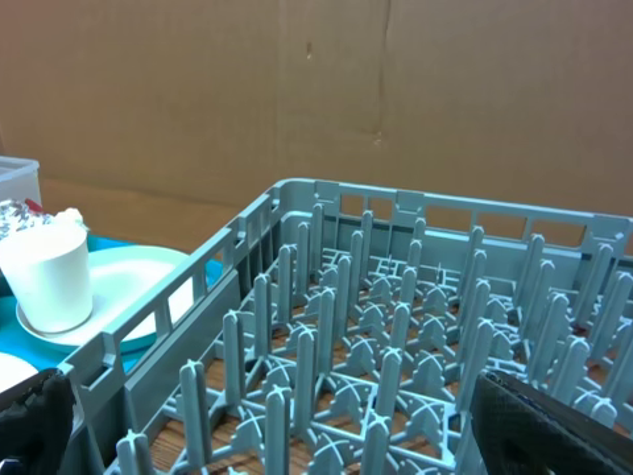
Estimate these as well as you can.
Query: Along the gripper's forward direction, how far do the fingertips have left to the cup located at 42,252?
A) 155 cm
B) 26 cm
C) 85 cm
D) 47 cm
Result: B)
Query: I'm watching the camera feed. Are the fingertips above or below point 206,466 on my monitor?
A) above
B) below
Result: A)
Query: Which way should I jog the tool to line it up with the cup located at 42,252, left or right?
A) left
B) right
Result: A)
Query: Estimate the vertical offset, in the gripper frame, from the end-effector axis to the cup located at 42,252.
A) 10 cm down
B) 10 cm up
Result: A)
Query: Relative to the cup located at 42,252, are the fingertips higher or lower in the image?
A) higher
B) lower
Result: B)
